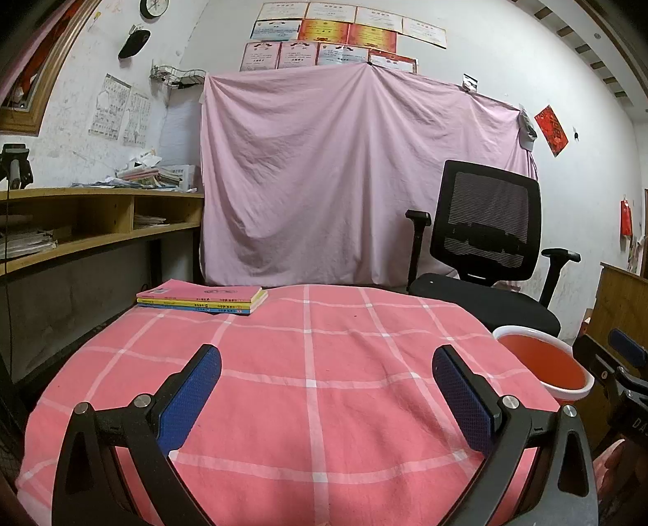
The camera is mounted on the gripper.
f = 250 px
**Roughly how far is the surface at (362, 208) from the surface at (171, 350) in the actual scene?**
Approx. 40.3 inches

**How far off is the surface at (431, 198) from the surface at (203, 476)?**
Approx. 50.6 inches

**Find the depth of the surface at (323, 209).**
Approx. 45.3 inches

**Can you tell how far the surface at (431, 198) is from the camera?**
Approx. 44.9 inches

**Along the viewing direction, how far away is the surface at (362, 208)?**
Approx. 44.4 inches

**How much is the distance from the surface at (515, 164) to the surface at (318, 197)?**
Approx. 47.0 inches

